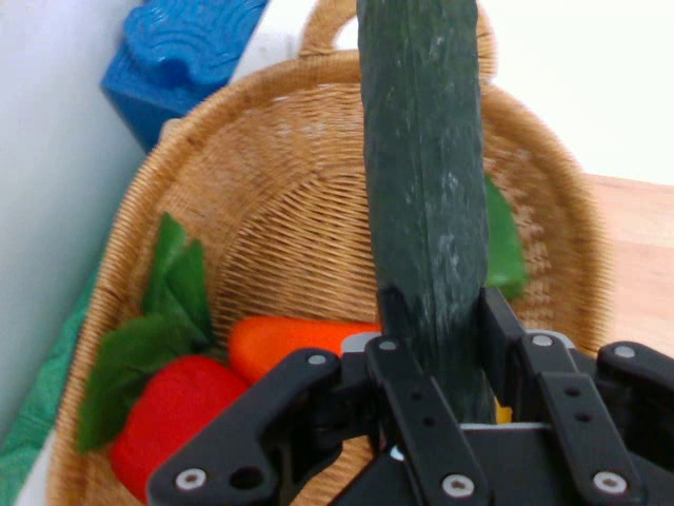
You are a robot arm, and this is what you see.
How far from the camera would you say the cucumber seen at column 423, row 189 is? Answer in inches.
about 6.9 in

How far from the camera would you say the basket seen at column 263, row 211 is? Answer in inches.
about 15.7 in

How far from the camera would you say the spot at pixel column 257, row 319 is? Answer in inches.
about 14.4 in

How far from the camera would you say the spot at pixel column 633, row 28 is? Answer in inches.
about 17.8 in

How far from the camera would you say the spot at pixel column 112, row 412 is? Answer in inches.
about 12.6 in

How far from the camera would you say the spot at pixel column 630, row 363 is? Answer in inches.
about 5.7 in

